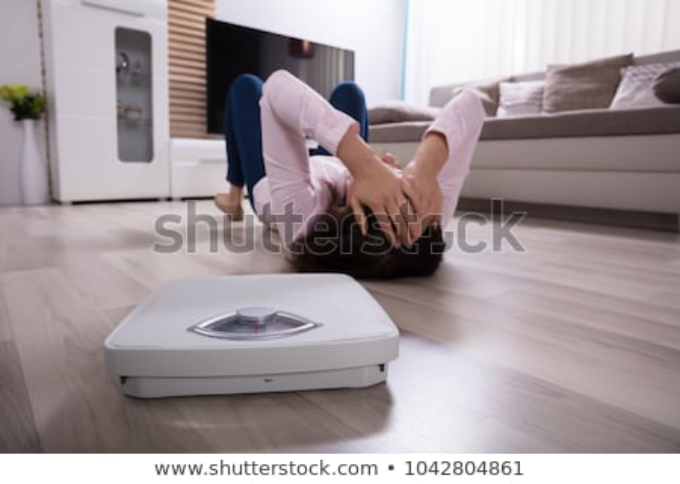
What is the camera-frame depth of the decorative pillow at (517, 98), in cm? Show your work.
Opposite edges: (499, 98), (542, 98)
Physical size parallel to the image plane ≈ 26.0 cm
Size in pixels = 542 − 499 = 43 px
Focal length ≈ 490 px
Distance from the camera = focal length × physical size / size in pixels = 490 × 26.0 / 43 = 296.3 cm
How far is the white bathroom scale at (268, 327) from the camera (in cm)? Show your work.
Opposite edges: (103, 342), (398, 329)
Physical size parallel to the image plane ≈ 28.3 cm
Size in pixels = √((398 − 103)² + (342 − 329)²) = 295 px
Distance from the camera = focal length × physical size / size in pixels = 490 × 28.3 / 295 = 47.0 cm
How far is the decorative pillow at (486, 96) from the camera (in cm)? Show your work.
Opposite edges: (452, 95), (499, 95)
Physical size parallel to the image plane ≈ 29.5 cm
Size in pixels = 499 − 452 = 47 px
Distance from the camera = focal length × physical size / size in pixels = 490 × 29.5 / 47 = 307.6 cm
